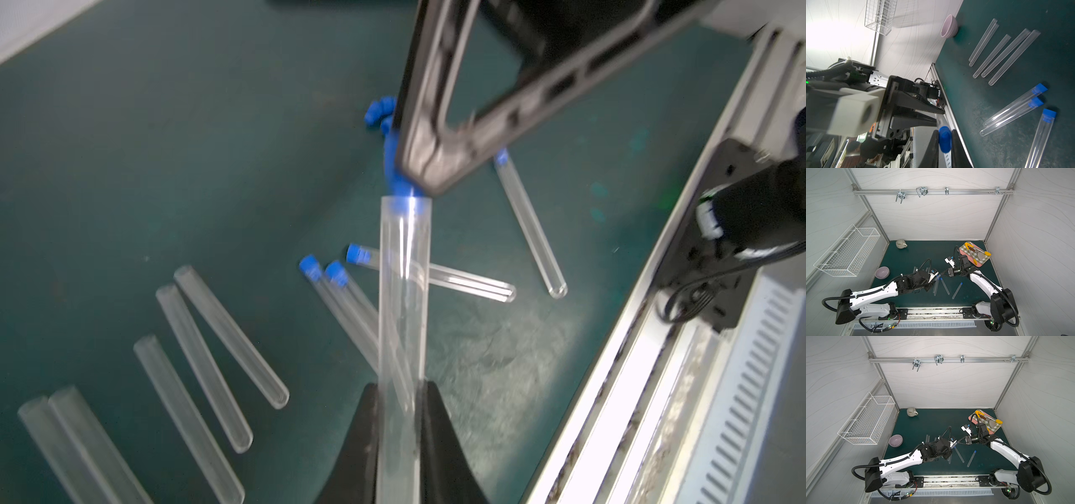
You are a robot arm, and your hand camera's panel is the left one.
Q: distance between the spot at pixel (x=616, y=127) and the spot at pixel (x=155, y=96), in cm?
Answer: 53
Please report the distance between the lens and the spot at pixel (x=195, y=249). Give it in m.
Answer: 0.27
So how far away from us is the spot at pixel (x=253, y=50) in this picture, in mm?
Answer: 347
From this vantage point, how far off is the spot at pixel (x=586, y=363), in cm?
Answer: 25
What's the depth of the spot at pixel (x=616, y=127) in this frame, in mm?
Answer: 322
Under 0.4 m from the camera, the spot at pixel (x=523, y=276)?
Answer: Yes
